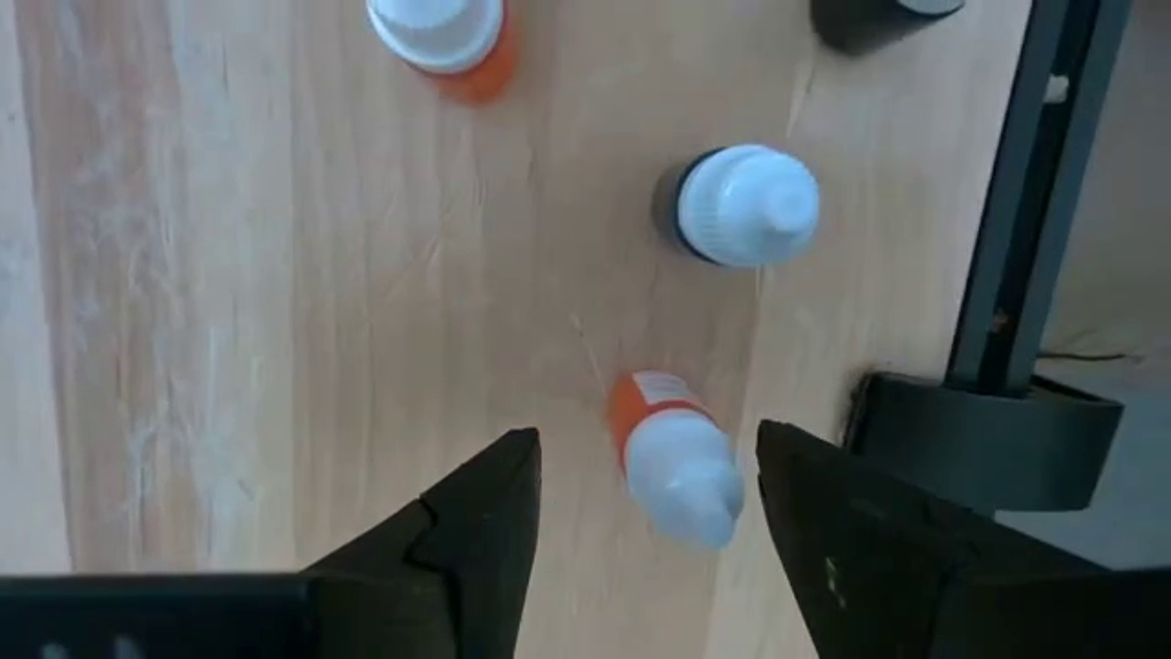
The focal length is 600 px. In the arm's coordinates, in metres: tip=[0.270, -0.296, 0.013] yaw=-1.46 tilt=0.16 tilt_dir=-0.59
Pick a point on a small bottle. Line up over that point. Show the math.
Small bottle: pixel (685, 482)
Going straight down, the gripper lands at: (644, 439)
Offset right in the image ~ 0.001 m
Offset up in the image ~ 0.004 m
Image right, in the arm's axes = (cos(yaw), sin(yaw)) = (cos(-1.46), sin(-1.46)) = (0.111, -0.994)
Image up, in the arm's axes = (-sin(yaw), cos(yaw)) = (0.994, 0.111)
Move = offset right * image right + offset up * image up = 0.001 * (0.111, -0.994) + 0.004 * (0.994, 0.111) = (0.004, -0.001) m
Goal = tip + move = (0.270, -0.296) + (0.004, -0.001) = (0.274, -0.297) m
Distance to move = sqrt(0.004**2 + (-0.001)**2) = 0.004 m
Already lined up (within 0.02 m)? 0.004 < 0.02, so yes
